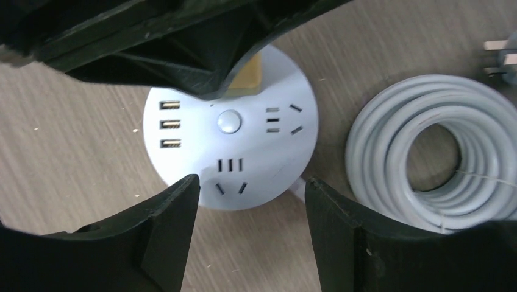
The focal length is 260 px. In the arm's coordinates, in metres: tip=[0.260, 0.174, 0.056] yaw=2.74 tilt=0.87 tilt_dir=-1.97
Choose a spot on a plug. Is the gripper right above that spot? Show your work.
Plug: at (250, 76)
Spot straight below the gripper: (250, 179)
Offset right in the picture ~ 0.001 m
Offset up in the picture ~ 0.057 m
Picture right, in the arm's axes = (cos(yaw), sin(yaw)) = (cos(2.74), sin(2.74)) = (-0.920, 0.391)
Picture up, in the arm's axes = (-sin(yaw), cos(yaw)) = (-0.391, -0.920)
Move = offset right * picture right + offset up * picture up = 0.001 * (-0.920, 0.391) + 0.057 * (-0.391, -0.920) = (-0.023, -0.052) m
Target = tip + move = (0.260, 0.174) + (-0.023, -0.052) = (0.237, 0.122) m
Distance to move = sqrt((-0.023)**2 + (-0.052)**2) = 0.057 m
Lined up (within 0.02 m)? 0.057 >= 0.02, so no
